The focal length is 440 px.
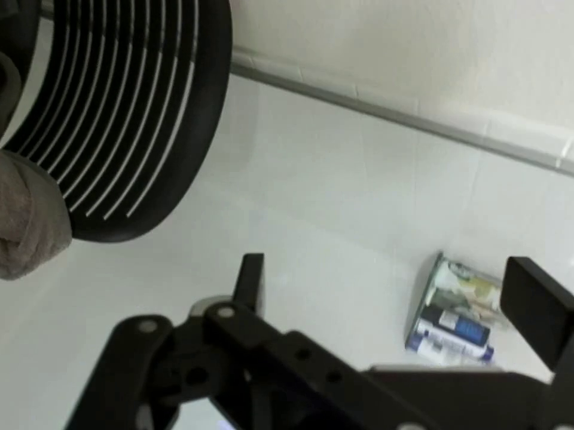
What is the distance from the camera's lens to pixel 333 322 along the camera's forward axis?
1.300 meters

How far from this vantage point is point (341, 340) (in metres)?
1.280

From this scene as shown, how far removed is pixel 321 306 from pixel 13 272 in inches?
34.93

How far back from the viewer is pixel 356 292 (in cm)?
129.6

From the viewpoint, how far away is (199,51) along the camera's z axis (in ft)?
2.095

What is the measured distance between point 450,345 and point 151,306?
925mm

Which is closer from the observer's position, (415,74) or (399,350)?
(415,74)

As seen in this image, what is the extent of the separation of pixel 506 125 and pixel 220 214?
1003mm

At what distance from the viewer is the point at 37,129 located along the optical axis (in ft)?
2.455

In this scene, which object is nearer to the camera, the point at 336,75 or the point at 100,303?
the point at 336,75

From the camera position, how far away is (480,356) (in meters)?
1.078

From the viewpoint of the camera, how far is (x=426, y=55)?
0.608 meters

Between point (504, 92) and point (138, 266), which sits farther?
point (138, 266)

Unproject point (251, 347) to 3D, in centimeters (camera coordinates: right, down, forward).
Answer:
(-0.8, 2.9, 9.6)

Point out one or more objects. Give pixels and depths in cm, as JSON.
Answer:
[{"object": "black chair", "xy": [210, 89], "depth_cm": 63.9}]

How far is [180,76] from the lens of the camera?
65.4 cm

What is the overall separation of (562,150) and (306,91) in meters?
0.435

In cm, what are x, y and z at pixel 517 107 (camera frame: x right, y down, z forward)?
(31.7, -14.8, 59.0)
